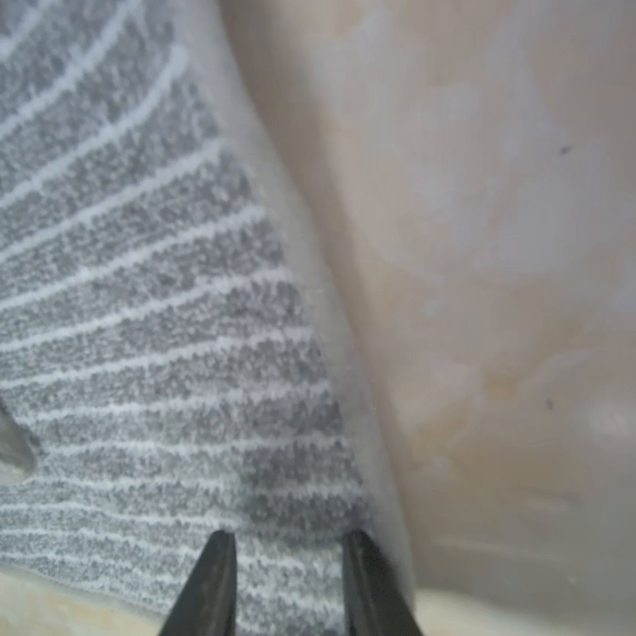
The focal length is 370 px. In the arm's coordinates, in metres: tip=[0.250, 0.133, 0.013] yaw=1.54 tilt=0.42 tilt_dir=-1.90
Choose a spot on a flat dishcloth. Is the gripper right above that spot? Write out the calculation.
Flat dishcloth: pixel (146, 332)
Spot straight below the gripper: (306, 527)
Error right in the image ≈ -0.044 m
Error up in the image ≈ 0.045 m
Image right, in the arm's axes = (cos(yaw), sin(yaw)) = (cos(1.54), sin(1.54)) = (0.031, 1.000)
Image up, in the arm's axes = (-sin(yaw), cos(yaw)) = (-1.000, 0.031)
Move = error right × image right + error up × image up = -0.044 × (0.031, 1.000) + 0.045 × (-1.000, 0.031) = (-0.046, -0.043) m
New position = tip + move = (0.250, 0.133) + (-0.046, -0.043) = (0.204, 0.090) m
Distance to move = √((-0.046)² + (-0.043)²) = 0.063 m
Lined up (within 0.02 m)? 0.063 ≥ 0.02, so no
